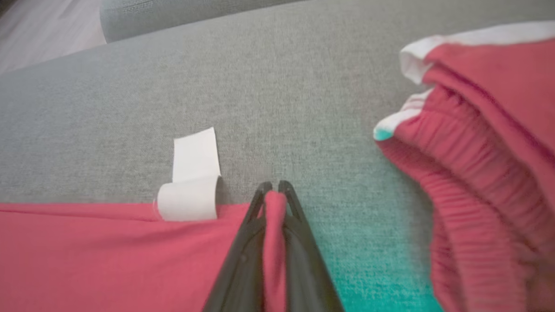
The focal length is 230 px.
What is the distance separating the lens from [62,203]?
0.126 meters

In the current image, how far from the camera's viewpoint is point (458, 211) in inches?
2.93

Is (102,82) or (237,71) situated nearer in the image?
(237,71)

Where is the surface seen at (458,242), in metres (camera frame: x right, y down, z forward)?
(0.057, 0.027, 0.071)

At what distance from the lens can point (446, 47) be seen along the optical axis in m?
0.090

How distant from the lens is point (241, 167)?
4.78 inches

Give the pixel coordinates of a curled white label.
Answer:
(193, 179)

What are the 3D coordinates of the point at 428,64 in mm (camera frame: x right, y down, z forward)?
(58, -35, 90)

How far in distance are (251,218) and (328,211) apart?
0.040 meters

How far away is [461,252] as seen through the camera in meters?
0.069

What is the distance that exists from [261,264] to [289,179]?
0.174 feet

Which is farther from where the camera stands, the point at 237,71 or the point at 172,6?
the point at 172,6

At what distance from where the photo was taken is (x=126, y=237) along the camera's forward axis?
0.348ft

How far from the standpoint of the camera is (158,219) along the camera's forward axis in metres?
0.109

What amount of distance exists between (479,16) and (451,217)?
17.9 cm

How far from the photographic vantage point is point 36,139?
161mm

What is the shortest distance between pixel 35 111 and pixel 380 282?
0.913 feet

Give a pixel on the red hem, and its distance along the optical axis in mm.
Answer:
(90, 254), 103 mm

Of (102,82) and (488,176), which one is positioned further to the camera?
(102,82)
